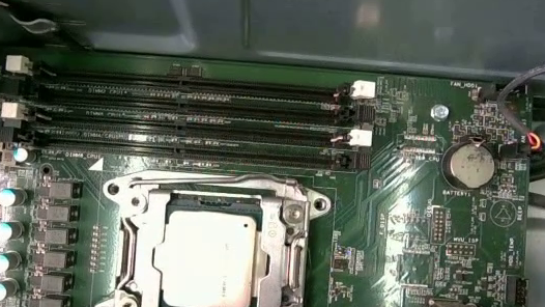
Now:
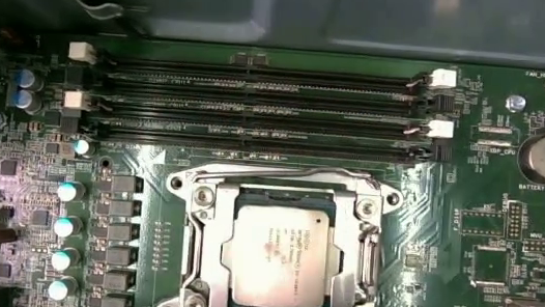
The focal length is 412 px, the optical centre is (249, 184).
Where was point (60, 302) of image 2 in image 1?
[2, 303]
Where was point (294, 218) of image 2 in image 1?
[224, 223]
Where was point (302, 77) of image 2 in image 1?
[233, 87]
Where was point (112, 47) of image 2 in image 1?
[53, 59]
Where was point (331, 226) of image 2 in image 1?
[258, 231]
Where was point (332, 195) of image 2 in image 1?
[259, 201]
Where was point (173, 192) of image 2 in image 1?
[110, 198]
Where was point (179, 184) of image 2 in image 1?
[116, 190]
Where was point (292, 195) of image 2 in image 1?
[223, 201]
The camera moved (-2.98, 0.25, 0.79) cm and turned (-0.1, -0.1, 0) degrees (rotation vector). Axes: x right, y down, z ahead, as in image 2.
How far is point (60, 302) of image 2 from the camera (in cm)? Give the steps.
Match in image 1: (2, 303)
Lens distortion: small
Corrected for the turn = (2, 303) rotated by (0.1, 0.1, 0) degrees = (3, 302)
Shift in x = 3 − 60 = -57 px
Pixels from centre = 3 − 249 = -246 px
Depth = (focal length × move right − pixels from centre × move ahead) ÷ shift = (412 × (-2.98) − (-246) × 0.79) ÷ (-57) = (-1227.76 − (-194.34)) ÷ (-57) = -1033.42 ÷ (-57) = 18.1 cm
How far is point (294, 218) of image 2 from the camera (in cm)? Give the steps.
Match in image 1: (224, 223)
Lens distortion: small
Corrected for the turn = (224, 223) rotated by (0.1, 0.1, 0) degrees = (225, 222)
Shift in x = 225 − 294 = -69 px
Pixels from centre = 225 − 249 = -24 px
Depth = (focal length × move right − pixels from centre × move ahead) ÷ shift = (412 × (-2.98) − (-24) × 0.79) ÷ (-69) = (-1227.76 − (-18.96)) ÷ (-69) = -1208.8 ÷ (-69) = 17.5 cm
